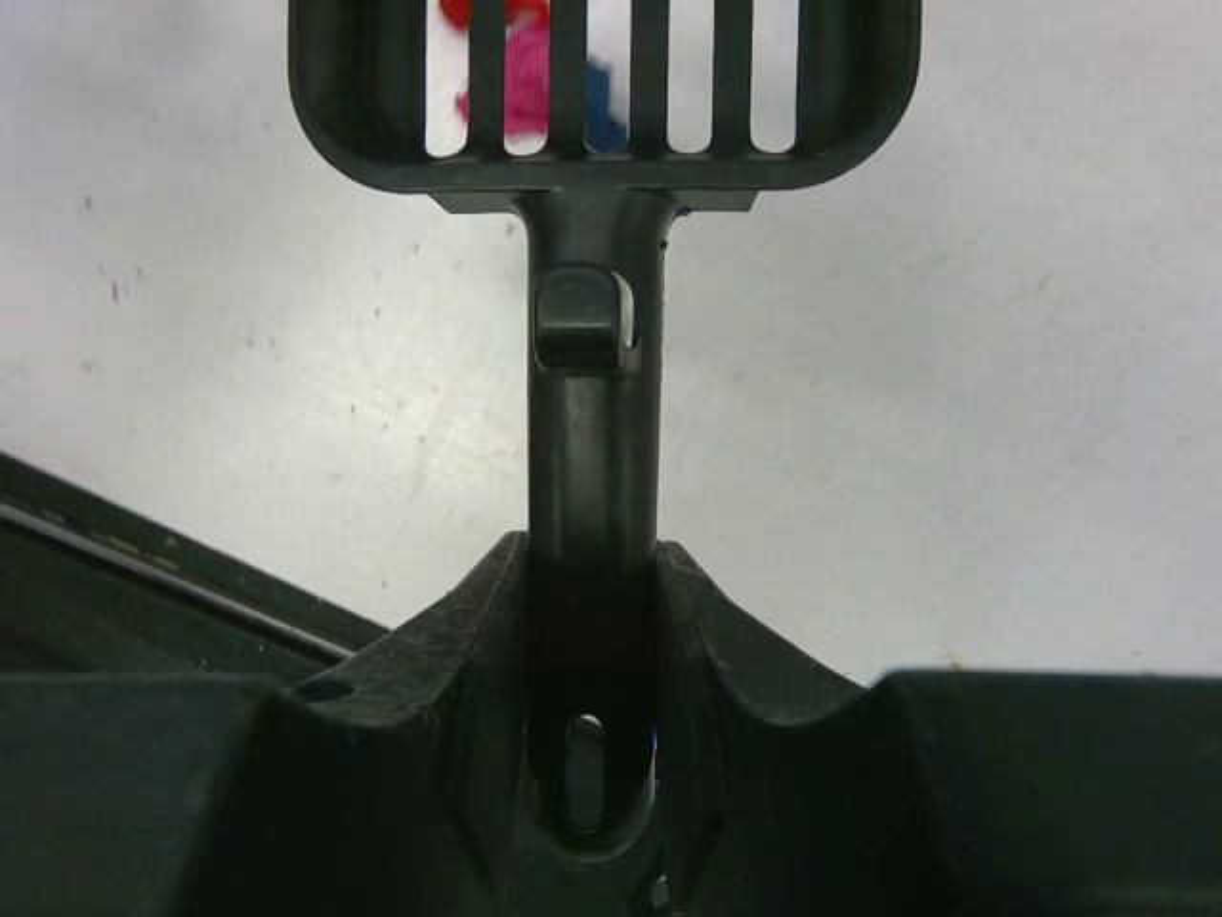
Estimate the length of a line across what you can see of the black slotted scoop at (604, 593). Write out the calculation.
Real span ≈ 11.4 cm
Endpoints: (604, 155), (604, 849)
Span in the image = 849 − 155 = 694 px
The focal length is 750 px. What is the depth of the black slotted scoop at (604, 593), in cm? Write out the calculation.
Distance = focal length × real span ÷ span in the image = 750 × 11.4 ÷ 694 = 12.3 cm
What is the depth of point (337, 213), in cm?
35.9
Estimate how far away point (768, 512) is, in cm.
39.0
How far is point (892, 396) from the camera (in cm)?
37.4
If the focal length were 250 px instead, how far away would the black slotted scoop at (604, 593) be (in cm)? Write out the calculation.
Distance = focal length × real span ÷ span in the image = 250 × 11.4 ÷ 694 = 4.1 cm
